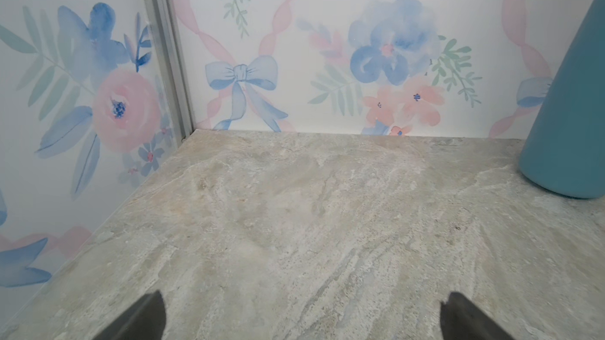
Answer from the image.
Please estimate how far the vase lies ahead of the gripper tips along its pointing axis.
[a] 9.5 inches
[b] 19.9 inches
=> [a] 9.5 inches
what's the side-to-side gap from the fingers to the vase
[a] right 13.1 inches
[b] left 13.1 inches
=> [a] right 13.1 inches
